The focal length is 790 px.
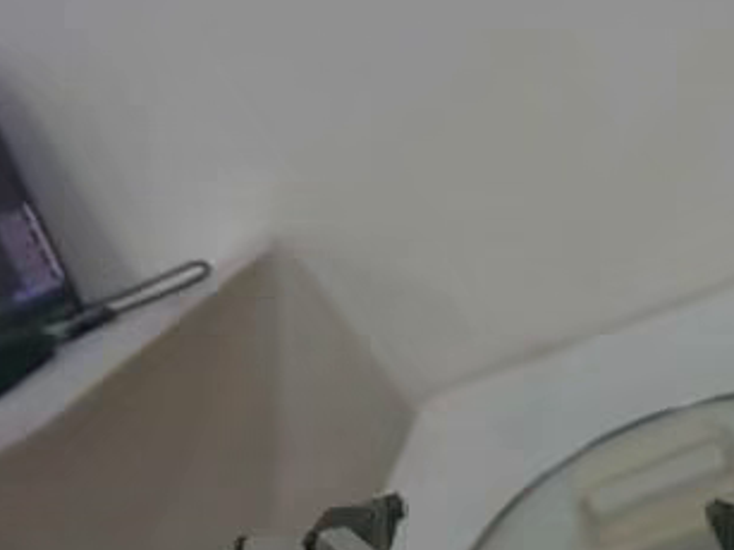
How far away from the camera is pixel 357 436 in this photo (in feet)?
2.554

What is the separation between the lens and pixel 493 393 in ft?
2.187

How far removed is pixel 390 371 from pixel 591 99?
0.308m

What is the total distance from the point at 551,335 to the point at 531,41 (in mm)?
248

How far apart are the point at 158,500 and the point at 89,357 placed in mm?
372

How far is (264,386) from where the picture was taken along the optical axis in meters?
0.791

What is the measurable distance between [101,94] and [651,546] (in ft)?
2.003

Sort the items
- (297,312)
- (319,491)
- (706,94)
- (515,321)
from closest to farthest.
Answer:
(706,94), (515,321), (297,312), (319,491)

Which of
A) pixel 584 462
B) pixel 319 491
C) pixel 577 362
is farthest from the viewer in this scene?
pixel 319 491

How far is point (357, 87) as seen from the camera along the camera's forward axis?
2.226ft

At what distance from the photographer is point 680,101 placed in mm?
597

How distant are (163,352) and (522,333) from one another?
1.146 ft

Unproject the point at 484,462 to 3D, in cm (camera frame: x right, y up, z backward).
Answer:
(8.5, -13.6, -56.3)

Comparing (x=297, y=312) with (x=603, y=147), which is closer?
(x=603, y=147)

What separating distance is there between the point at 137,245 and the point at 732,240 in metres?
0.537

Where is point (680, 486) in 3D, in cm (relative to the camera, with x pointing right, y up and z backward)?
(14.7, -10.0, -34.7)

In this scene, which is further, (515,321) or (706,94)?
(515,321)

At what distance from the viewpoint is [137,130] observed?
75.3cm

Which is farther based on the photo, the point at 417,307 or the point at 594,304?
the point at 417,307

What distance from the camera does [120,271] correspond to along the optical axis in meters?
0.802

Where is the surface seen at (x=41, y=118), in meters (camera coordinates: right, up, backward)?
(-0.280, 0.136, -0.778)

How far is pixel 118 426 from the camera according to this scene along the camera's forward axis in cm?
85.0

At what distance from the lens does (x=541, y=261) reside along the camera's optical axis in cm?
67.0
